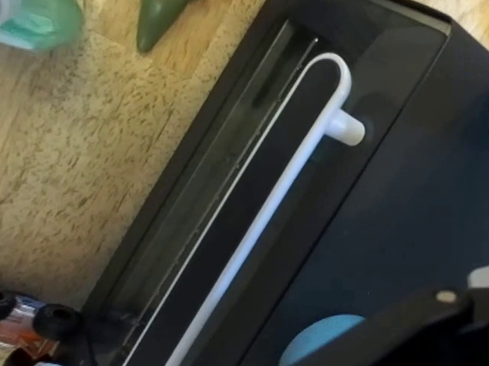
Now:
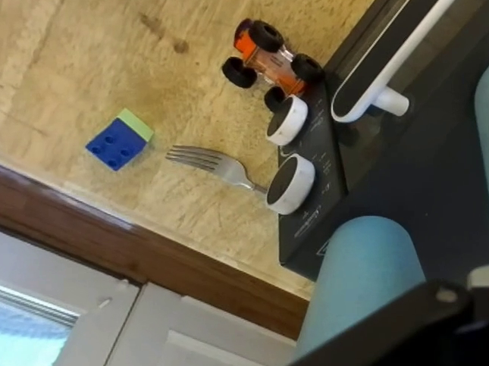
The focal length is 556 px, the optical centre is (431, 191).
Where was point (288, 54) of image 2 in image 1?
[27, 307]
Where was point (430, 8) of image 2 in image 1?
[191, 318]
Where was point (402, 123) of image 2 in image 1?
out of view
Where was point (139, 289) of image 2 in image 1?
out of view
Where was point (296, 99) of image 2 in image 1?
out of view
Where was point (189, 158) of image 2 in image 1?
out of view
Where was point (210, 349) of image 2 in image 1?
out of view
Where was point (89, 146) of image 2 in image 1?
out of view
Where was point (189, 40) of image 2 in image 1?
out of view
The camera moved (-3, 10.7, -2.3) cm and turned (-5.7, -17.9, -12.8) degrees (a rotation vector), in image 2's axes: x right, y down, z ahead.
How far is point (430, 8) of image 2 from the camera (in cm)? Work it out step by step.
Match in image 1: (191, 318)
Lens distortion: small
With the camera's turn undone = (191, 318) rotated by (5.7, 17.9, 12.8) degrees = (365, 221)
Disparity in y = 221 - 8 = 213 px
Pixels from centre = 221 - 191 = 30 px
Depth = (focal length · move down - pixels from centre · move ahead) / disparity = (556 · 10.7 - 30 · (-2.3)) / 213 = (5949.2 - (-69)) / 213 = 6018.2 / 213 = 28.3 cm
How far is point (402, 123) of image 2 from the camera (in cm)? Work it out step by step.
Match in image 1: out of view, so can't triangulate
Depth by eye ≈ 32.7 cm
